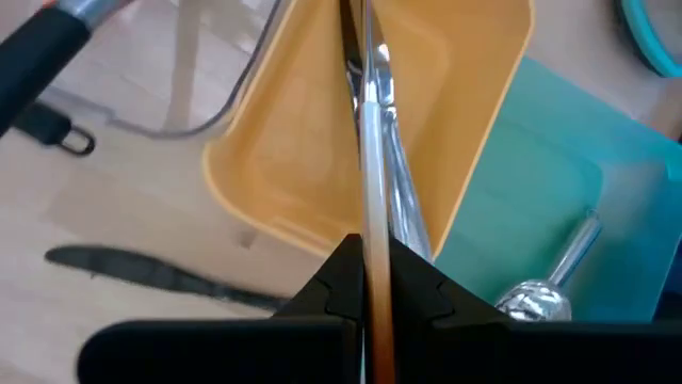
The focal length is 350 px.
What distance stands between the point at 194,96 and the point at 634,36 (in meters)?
0.379

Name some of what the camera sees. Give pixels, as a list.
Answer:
- thin steel utensil [363, 127]

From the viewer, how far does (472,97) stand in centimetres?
22.9

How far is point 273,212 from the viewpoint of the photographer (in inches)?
10.16

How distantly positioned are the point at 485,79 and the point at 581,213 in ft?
0.597

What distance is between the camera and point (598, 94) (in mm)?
315

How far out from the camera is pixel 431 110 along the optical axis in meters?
0.274

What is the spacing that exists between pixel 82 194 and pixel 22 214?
38mm

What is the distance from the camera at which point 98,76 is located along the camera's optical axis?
0.234 meters

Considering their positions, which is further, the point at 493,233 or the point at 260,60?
the point at 493,233

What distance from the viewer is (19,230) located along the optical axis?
22.8 centimetres

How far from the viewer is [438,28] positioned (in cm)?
27.5

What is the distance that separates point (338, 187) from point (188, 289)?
0.133 m

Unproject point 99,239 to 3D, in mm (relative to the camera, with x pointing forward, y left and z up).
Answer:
(237, 167, -34)

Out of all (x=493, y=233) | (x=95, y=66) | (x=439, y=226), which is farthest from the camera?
(x=493, y=233)

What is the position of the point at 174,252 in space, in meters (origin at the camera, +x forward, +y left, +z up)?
(0.247, 0.119, -0.044)

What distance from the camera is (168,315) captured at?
0.248m

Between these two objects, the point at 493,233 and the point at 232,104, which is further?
the point at 493,233
